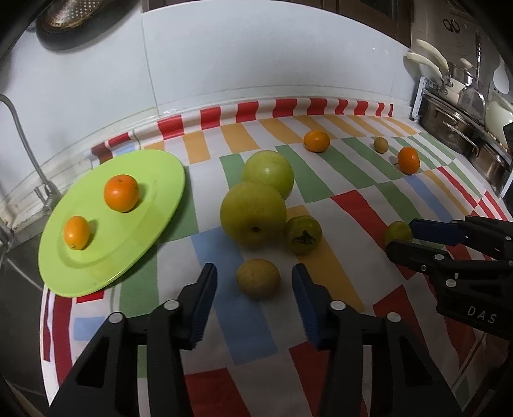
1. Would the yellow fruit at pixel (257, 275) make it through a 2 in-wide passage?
yes
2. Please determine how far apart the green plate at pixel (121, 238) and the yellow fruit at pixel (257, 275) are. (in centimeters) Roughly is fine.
around 13 cm
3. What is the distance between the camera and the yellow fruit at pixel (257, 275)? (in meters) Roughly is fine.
around 0.12 m
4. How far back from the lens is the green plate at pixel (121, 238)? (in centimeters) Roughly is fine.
around 16 cm
